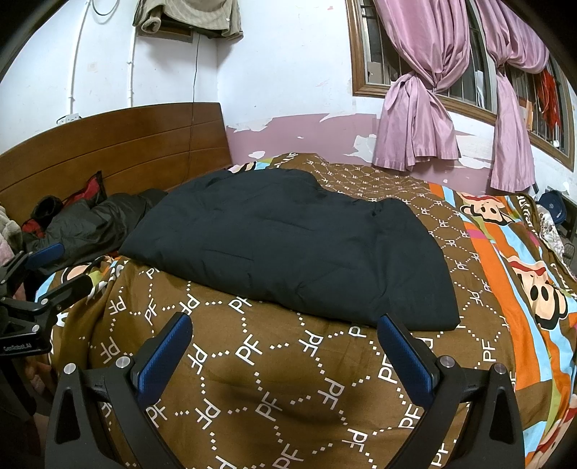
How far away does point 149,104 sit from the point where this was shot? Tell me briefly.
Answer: Maybe 79.1 cm.
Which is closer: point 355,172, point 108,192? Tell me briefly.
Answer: Point 108,192, by the look of it.
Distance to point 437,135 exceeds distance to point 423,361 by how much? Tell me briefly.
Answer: That's about 75.8 cm.
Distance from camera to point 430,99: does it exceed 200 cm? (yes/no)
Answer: No
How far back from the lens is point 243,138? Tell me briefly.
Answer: Point 243,138 sits about 135.3 cm away.
